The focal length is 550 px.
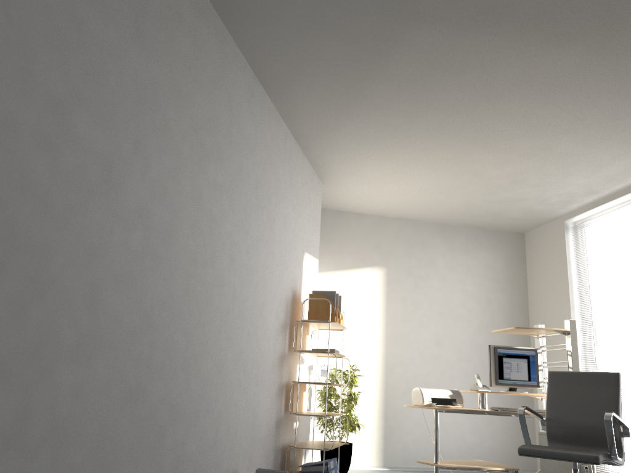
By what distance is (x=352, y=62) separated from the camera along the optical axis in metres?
3.74

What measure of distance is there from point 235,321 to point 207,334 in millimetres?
405

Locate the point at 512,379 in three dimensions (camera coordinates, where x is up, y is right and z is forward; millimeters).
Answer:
(-1310, 1814, 5020)

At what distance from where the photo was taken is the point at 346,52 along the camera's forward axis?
363cm

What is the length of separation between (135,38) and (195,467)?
7.20 ft

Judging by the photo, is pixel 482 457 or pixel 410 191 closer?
pixel 410 191

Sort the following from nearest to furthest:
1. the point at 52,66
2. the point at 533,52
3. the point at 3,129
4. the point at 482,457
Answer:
the point at 3,129
the point at 52,66
the point at 533,52
the point at 482,457

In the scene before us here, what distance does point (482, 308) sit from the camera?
6.92 meters

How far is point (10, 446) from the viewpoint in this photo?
5.65ft

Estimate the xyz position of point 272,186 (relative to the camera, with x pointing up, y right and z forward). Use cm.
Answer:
(40, -34, 430)

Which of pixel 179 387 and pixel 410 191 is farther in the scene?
pixel 410 191

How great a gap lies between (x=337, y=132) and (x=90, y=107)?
2865 millimetres

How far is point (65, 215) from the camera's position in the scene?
1.98 m

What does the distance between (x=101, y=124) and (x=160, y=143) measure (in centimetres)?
46

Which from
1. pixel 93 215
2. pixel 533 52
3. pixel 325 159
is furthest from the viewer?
pixel 325 159

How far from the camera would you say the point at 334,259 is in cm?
664

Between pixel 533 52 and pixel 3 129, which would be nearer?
pixel 3 129

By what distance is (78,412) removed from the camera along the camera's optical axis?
2.04 meters

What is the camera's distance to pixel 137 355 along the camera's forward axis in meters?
2.42

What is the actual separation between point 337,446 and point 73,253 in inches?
126

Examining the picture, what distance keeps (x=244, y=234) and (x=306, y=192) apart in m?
1.71

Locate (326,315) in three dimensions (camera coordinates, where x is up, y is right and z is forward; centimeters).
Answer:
(-68, 9, 474)

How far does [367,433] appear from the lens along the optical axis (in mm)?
6197
